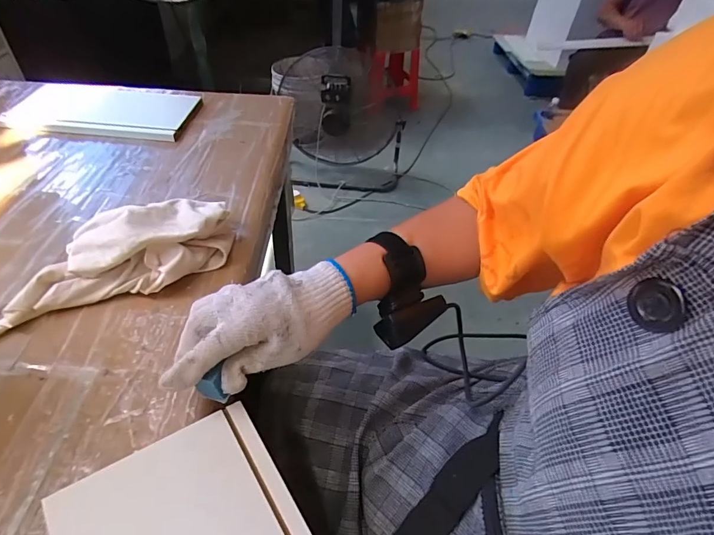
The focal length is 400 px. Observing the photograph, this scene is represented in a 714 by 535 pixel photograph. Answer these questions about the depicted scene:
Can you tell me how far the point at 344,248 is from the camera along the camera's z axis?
71.81 inches

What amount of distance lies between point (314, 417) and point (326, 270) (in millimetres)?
188

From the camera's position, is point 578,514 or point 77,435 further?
point 77,435

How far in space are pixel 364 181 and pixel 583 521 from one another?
6.591 feet

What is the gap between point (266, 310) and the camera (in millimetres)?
297

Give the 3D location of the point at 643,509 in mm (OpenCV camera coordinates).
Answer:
(116, 99, 173)

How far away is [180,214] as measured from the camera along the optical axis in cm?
44.3

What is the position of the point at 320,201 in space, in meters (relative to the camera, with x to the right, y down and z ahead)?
(-0.186, -0.331, 1.998)

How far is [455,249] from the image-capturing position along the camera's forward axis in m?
0.377

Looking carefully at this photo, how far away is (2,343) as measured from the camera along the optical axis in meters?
0.358

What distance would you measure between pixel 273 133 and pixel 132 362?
1.527 feet

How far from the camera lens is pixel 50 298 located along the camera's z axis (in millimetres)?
381

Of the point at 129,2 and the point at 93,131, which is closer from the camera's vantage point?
the point at 93,131

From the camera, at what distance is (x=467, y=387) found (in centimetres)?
43.9

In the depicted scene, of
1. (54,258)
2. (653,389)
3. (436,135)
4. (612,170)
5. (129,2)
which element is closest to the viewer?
(653,389)

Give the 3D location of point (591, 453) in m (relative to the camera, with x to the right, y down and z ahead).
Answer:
(0.107, 0.085, 0.193)

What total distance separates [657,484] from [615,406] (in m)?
0.032

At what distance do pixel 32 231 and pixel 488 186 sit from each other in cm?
53.1

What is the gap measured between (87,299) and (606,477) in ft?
1.456

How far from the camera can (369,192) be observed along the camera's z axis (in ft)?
6.740

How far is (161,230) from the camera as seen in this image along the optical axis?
1.350ft

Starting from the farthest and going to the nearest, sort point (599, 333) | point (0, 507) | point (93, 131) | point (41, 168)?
point (93, 131), point (41, 168), point (0, 507), point (599, 333)

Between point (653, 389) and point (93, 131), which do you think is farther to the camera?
point (93, 131)
